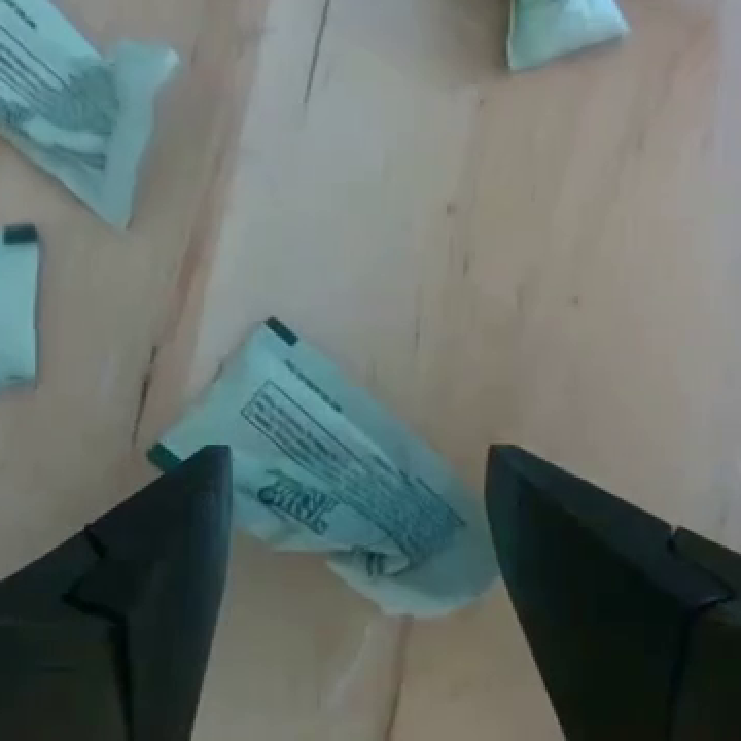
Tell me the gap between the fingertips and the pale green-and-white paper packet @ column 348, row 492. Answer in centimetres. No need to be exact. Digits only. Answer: 1
